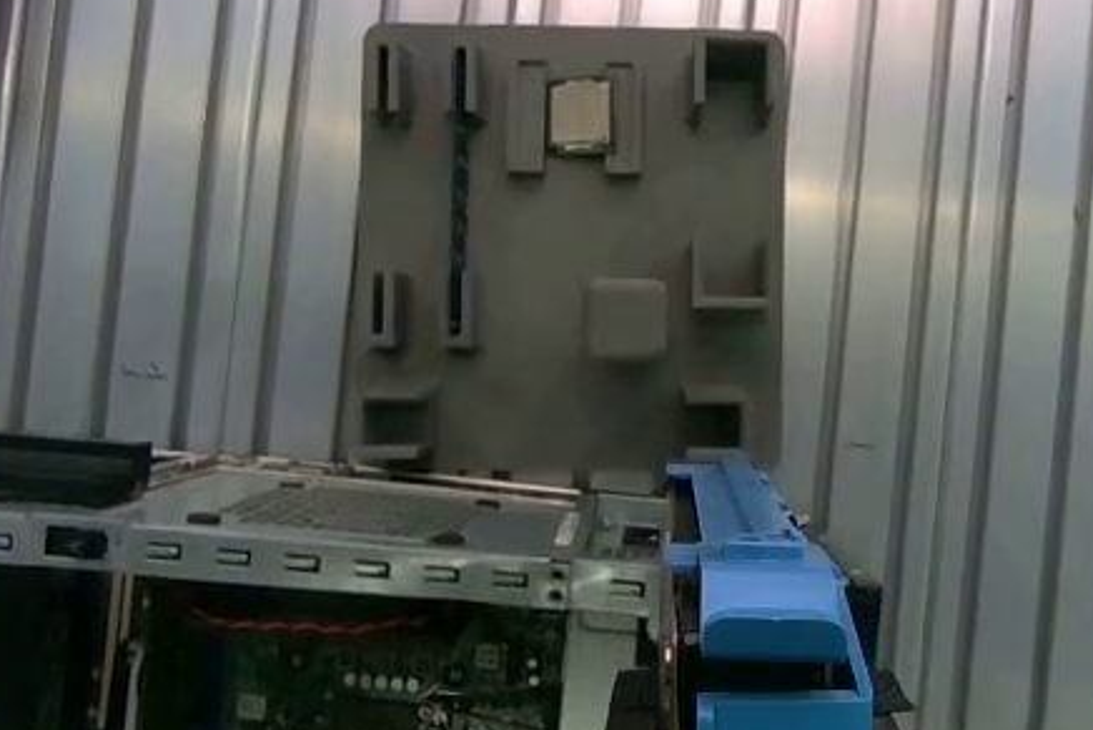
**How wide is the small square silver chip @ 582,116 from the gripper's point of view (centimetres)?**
About 3.0 centimetres

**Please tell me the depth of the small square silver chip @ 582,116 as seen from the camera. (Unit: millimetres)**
About 478 millimetres

